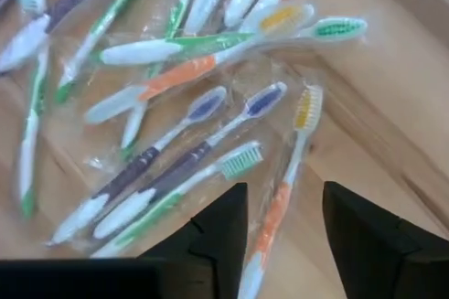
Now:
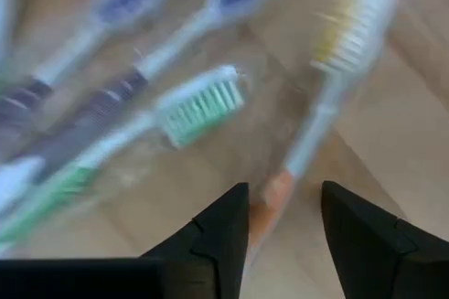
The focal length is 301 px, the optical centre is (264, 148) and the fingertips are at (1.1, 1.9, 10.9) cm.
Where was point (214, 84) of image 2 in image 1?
[247, 150]
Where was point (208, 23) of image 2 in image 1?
[244, 120]
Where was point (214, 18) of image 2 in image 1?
[246, 118]
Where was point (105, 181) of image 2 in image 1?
[188, 201]
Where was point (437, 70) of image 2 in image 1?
[356, 131]
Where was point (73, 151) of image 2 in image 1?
[172, 185]
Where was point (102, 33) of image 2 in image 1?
[189, 126]
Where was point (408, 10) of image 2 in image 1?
[335, 99]
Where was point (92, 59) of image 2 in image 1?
[184, 138]
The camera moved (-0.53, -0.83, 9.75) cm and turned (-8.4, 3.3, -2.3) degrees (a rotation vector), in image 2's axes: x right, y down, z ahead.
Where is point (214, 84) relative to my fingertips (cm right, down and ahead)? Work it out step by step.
In image 1: (247, 150)
Lens distortion: small
Without the rotation = (247, 150) rotated by (8.4, -3.3, 2.3) degrees = (230, 104)
Shift in y = 104 - 84 = 20 px
Pixels from centre = 104 - 148 = -44 px
Depth = (focal length * move down - pixels from centre * move ahead) / shift = (301 * (-0.83) - (-44) * 9.75) / 20 = (-249.83 - (-429)) / 20 = 179.17 / 20 = 9.0 cm
Right of the camera = (x - centre x) * depth / focal length = (214 - 264) * 9.0 / 301 = -1.5 cm
Down from the camera = (y - centre y) * depth / focal length = (84 - 148) * 9.0 / 301 = -1.9 cm
Offset = (right, down, depth) - fingertips = (-1.5, -1.9, 9.0) - (1.1, 1.9, 10.9) = (-2.6, -3.8, -1.9) cm
Would the fingertips close on that exact spot? no
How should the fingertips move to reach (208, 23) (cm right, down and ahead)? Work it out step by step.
In image 1: (244, 120)
Lens distortion: small
Without the rotation = (244, 120) rotated by (8.4, -3.3, 2.3) degrees = (228, 73)
Shift in y = 73 - 23 = 50 px
Pixels from centre = 73 - 148 = -75 px
Depth = (focal length * move down - pixels from centre * move ahead) / shift = (301 * (-0.83) - (-75) * 9.75) / 50 = (-249.83 - (-731.25)) / 50 = 481.42 / 50 = 9.6 cm
Right of the camera = (x - centre x) * depth / focal length = (208 - 264) * 9.6 / 301 = -1.8 cm
Down from the camera = (y - centre y) * depth / focal length = (23 - 148) * 9.6 / 301 = -4.0 cm
Offset = (right, down, depth) - fingertips = (-1.8, -4.0, 9.6) - (1.1, 1.9, 10.9) = (-2.9, -5.9, -1.3) cm
Would the fingertips close on that exact spot? no
